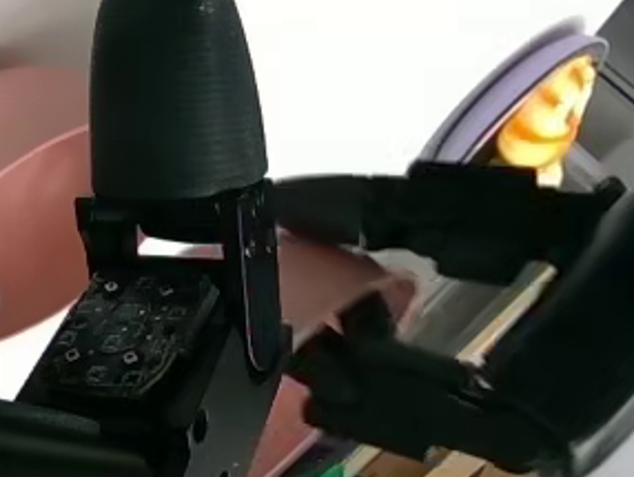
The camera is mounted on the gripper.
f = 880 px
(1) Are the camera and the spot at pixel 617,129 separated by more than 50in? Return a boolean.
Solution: true
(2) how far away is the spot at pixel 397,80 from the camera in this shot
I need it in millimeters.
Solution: 612mm
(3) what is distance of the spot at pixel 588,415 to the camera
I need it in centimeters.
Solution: 24.0cm
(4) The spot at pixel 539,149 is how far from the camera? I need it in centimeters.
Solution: 76.5cm
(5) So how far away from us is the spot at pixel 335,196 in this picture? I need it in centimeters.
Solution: 28.6cm
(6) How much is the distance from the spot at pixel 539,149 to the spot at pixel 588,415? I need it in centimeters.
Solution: 55.0cm
